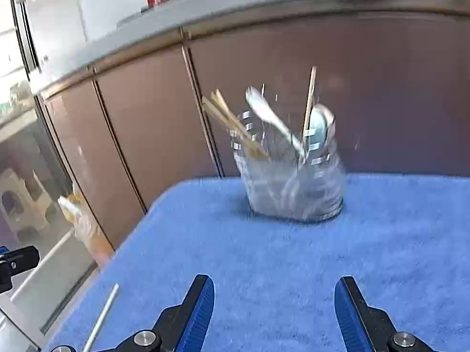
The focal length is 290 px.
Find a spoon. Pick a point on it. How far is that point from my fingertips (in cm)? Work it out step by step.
Where the fingertips would meet: pixel (276, 286), depth ≈ 12.9 cm
Spoon: pixel (260, 108), depth ≈ 34.6 cm
Ahead = object depth - fingertip depth = 34.6 - 12.9 = 21.7 cm
Right of the fingertips ≈ -1.7 cm
Down from the fingertips ≈ -15.6 cm
Straight-line distance = sqrt(ahead^2 + right^2 + down^2) = sqrt(21.7^2 + (-1.7)^2 + (-15.6)^2) = 26.8 cm
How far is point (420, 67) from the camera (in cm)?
34.0
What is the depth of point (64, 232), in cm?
90.7
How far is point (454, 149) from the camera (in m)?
0.392
